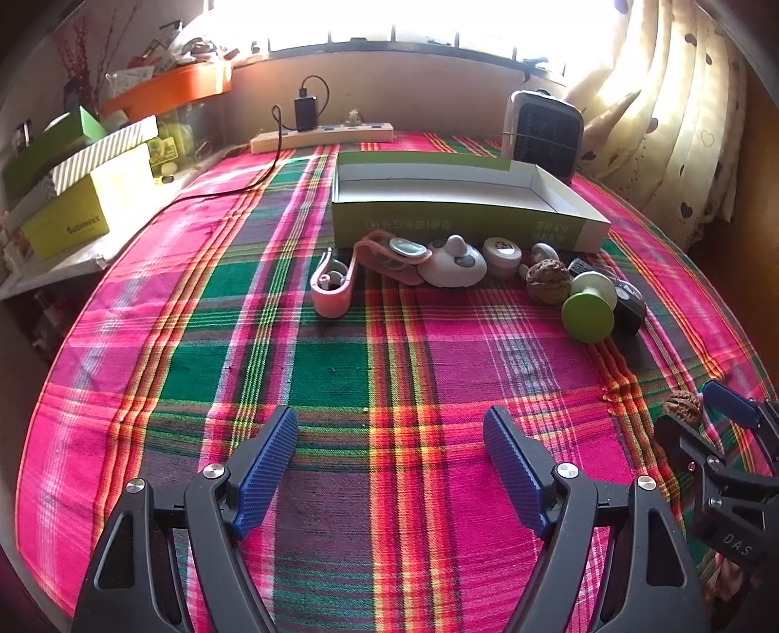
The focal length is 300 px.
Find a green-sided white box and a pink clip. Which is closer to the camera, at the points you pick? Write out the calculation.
Green-sided white box: at (482, 196), depth ≈ 28.1 cm
Pink clip: at (331, 280), depth ≈ 17.0 cm
Comparison: 17.0 < 28.1
Closer to the camera: pink clip
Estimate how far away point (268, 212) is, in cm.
25.0
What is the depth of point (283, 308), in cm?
16.5
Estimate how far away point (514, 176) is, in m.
0.298
